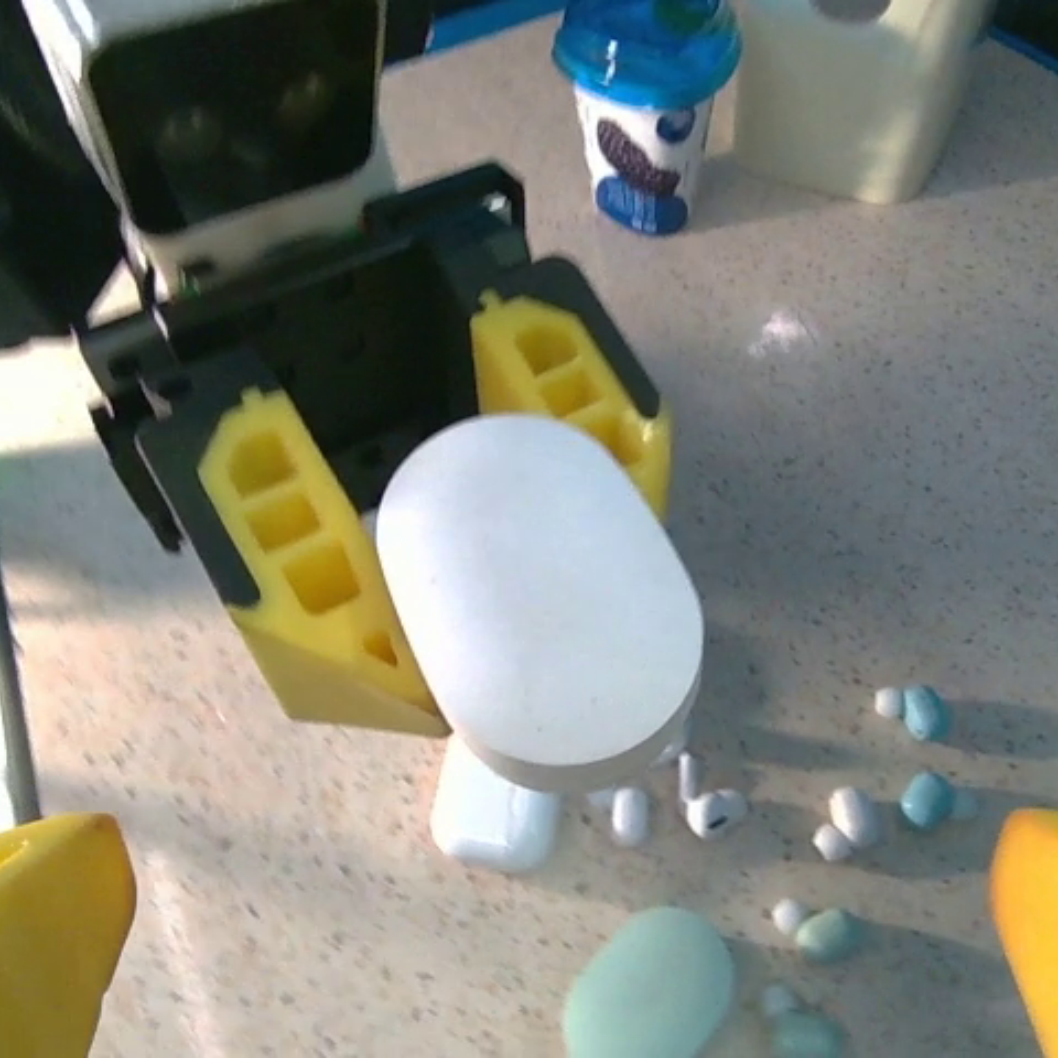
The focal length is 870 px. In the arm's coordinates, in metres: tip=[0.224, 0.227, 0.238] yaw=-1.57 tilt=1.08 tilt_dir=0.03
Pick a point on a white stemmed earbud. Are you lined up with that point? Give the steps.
White stemmed earbud: pixel (710, 814)
Going straight down, the gripper lands at: (598, 1054)
Gap right in the picture ≈ 0.042 m
Gap up in the picture ≈ 0.072 m
Picture right, in the arm's axes = (cos(yaw), sin(yaw)) = (cos(-1.57), sin(-1.57)) = (0.001, -1.000)
Picture up, in the arm's axes = (-sin(yaw), cos(yaw)) = (1.000, 0.001)
Move = gap right × picture right + gap up × picture up = 0.042 × (0.001, -1.000) + 0.072 × (1.000, 0.001) = (0.072, -0.042) m
Target = tip + move = (0.224, 0.227) + (0.072, -0.042) = (0.296, 0.185) m
Length of the move = √(0.072² + (-0.042)²) = 0.083 m
Lined up (within 0.02 m)? 0.083 ≥ 0.02, so no
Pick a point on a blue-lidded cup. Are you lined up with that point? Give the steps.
Blue-lidded cup: pixel (646, 65)
Going straight down, the gripper lands at: (598, 1054)
Gap right in the picture ≈ 0.043 m
Gap up in the picture ≈ 0.415 m
Picture right, in the arm's axes = (cos(yaw), sin(yaw)) = (cos(-1.57), sin(-1.57)) = (0.001, -1.000)
Picture up, in the arm's axes = (-sin(yaw), cos(yaw)) = (1.000, 0.001)
Move = gap right × picture right + gap up × picture up = 0.043 × (0.001, -1.000) + 0.415 × (1.000, 0.001) = (0.415, -0.043) m
Target = tip + move = (0.224, 0.227) + (0.415, -0.043) = (0.639, 0.184) m
Length of the move = √(0.415² + (-0.043)²) = 0.417 m
Lined up (within 0.02 m)? 0.417 ≥ 0.02, so no
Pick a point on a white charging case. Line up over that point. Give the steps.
White charging case: pixel (545, 596)
Going straight down, the gripper lands at: (598, 1054)
Gap right in the picture ≈ -0.002 m
Gap up in the picture ≈ 0.037 m
Picture right, in the arm's axes = (cos(yaw), sin(yaw)) = (cos(-1.57), sin(-1.57)) = (0.001, -1.000)
Picture up, in the arm's axes = (-sin(yaw), cos(yaw)) = (1.000, 0.001)
Move = gap right × picture right + gap up × picture up = -0.002 × (0.001, -1.000) + 0.037 × (1.000, 0.001) = (0.037, 0.002) m
Target = tip + move = (0.224, 0.227) + (0.037, 0.002) = (0.261, 0.229) m
Length of the move = √(0.037² + 0.002²) = 0.037 m
Lined up before the move (within 0.02 m)? 0.037 ≥ 0.02, so no
